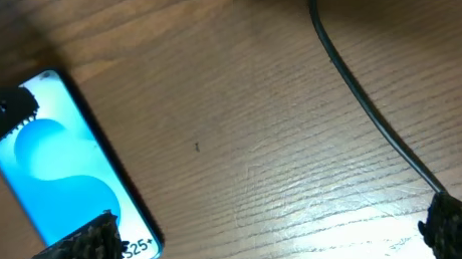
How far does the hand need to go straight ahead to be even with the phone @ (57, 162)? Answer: roughly 0.130 m
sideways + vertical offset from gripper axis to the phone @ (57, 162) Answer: left: 0.150 m, then down: 0.059 m
